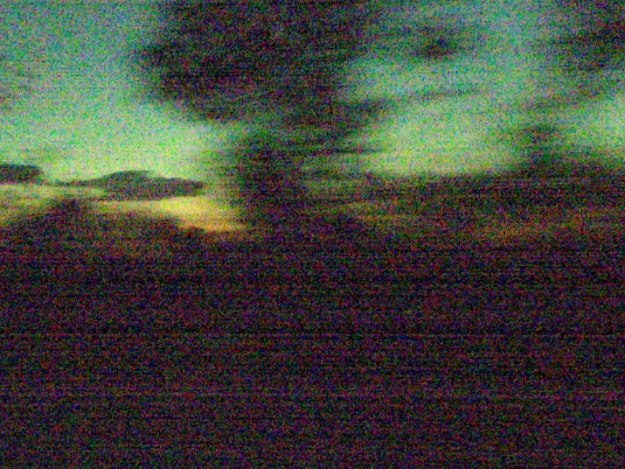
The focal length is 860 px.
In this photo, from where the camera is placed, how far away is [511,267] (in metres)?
16.4

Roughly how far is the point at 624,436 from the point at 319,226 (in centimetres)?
803

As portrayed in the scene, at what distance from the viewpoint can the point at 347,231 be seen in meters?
17.4

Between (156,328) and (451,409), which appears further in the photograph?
(156,328)

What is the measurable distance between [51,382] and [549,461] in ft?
27.2

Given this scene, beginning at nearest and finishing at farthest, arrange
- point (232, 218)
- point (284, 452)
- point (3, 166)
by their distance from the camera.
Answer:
1. point (284, 452)
2. point (232, 218)
3. point (3, 166)

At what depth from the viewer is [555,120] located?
17.1m

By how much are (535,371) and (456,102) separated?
6.84m

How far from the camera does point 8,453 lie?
7.74 m

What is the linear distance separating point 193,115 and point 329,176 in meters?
3.22

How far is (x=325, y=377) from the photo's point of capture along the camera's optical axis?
551 inches

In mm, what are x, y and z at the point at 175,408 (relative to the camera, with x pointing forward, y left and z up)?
(11456, 1860, -2264)

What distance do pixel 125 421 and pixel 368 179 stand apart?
29.1 feet

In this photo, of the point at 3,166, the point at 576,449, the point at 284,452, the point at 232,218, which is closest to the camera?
the point at 284,452

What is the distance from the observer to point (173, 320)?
18.4 m

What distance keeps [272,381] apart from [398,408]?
7.54 feet

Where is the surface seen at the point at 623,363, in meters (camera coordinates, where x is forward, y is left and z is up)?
(12.27, -4.00, -1.65)

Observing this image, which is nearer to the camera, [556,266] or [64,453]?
[64,453]

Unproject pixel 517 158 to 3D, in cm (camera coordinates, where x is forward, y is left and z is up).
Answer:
(1700, -365, 131)

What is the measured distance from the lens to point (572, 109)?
17.2 m

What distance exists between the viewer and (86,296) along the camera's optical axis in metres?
19.3

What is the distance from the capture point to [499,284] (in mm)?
16249

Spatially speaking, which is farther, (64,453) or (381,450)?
(381,450)
